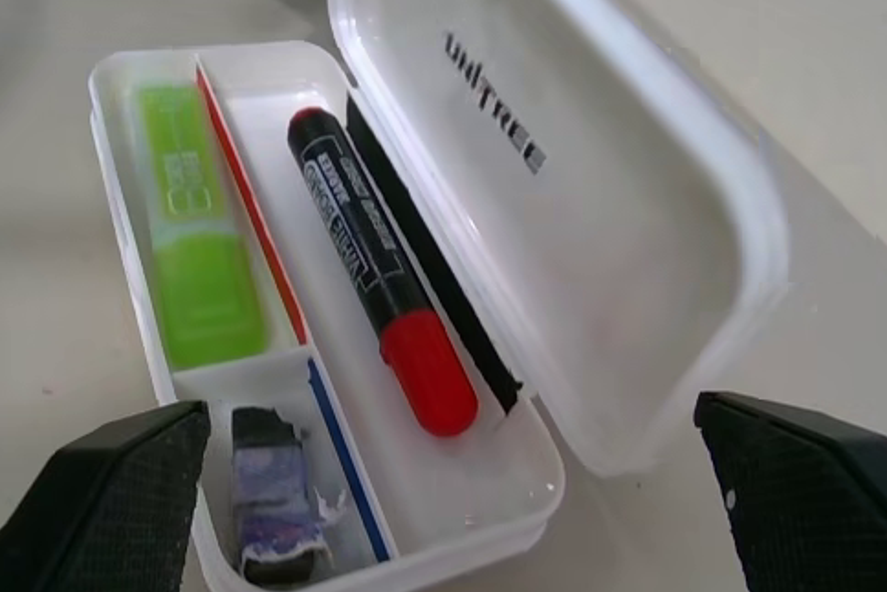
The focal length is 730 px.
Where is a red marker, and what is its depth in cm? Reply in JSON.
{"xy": [420, 356], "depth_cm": 19.0}
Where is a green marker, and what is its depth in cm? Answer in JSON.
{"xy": [206, 292], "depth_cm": 19.4}
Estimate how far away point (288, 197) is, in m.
0.239
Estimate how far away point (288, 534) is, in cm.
15.8
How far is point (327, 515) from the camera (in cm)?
17.7
